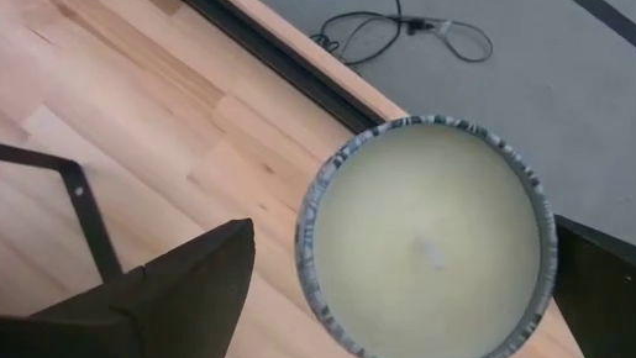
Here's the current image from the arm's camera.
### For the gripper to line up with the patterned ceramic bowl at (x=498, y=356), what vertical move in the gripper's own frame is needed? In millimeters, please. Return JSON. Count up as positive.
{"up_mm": -14}

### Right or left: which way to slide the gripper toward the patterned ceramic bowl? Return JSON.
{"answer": "right"}

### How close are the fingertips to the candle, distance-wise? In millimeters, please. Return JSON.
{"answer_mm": 16}

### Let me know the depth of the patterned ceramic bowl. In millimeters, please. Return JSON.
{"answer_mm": 87}

